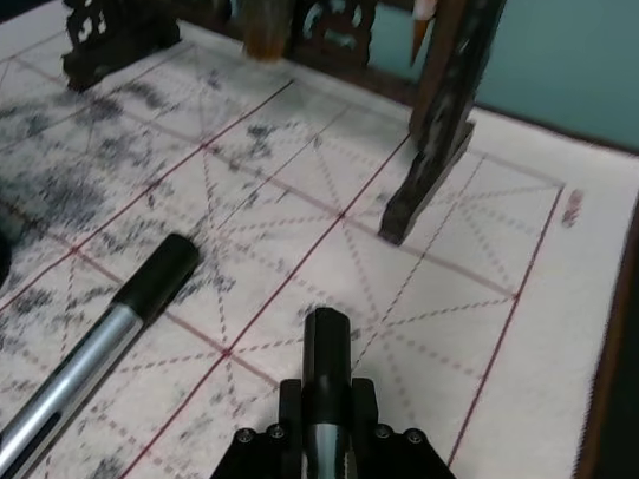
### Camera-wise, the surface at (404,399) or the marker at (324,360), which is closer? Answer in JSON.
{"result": "marker at (324,360)"}

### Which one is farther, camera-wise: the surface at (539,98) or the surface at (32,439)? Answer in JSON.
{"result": "surface at (539,98)"}

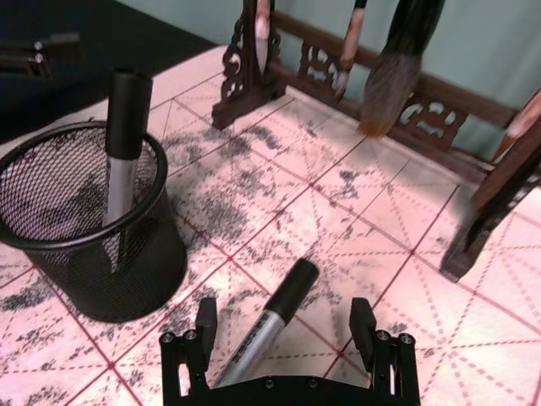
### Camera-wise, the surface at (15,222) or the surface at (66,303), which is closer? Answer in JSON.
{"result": "surface at (15,222)"}

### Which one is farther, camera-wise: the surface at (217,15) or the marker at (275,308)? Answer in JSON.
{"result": "surface at (217,15)"}

